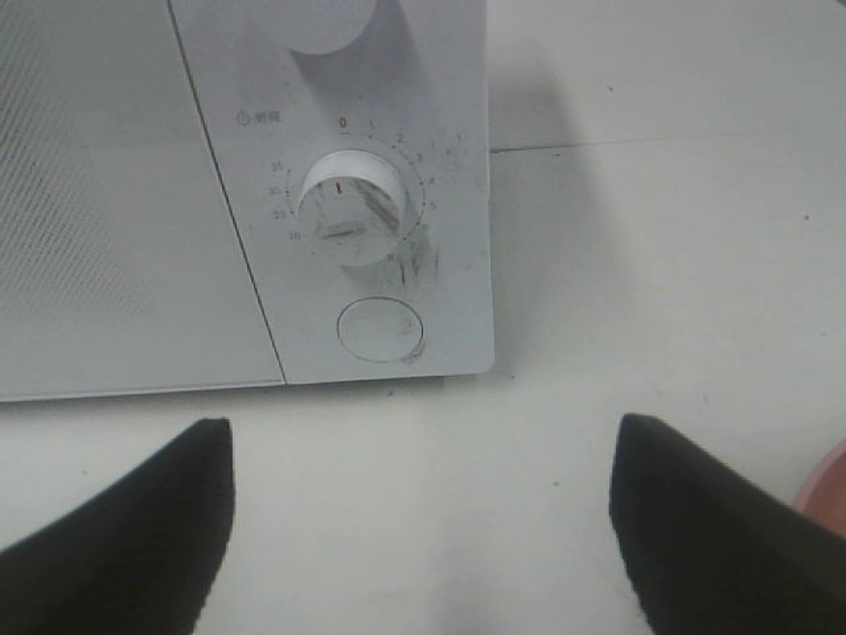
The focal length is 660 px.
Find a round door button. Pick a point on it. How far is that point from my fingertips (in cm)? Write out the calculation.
Where the fingertips would meet: at (423, 463), depth ≈ 12.0 cm
Round door button: at (376, 330), depth ≈ 27.2 cm
Ahead = object depth − fingertip depth = 27.2 − 12.0 = 15.2 cm
Right of the fingertips ≈ -1.9 cm
Down from the fingertips ≈ -1.5 cm
Total distance = √(ahead² + right² + down²) = √(15.2² + (-1.9)² + (-1.5)²) = 15.4 cm
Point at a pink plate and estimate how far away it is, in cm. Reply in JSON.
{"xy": [825, 483], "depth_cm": 22.0}
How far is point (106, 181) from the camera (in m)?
0.238
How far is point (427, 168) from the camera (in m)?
0.228
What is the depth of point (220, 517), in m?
0.112
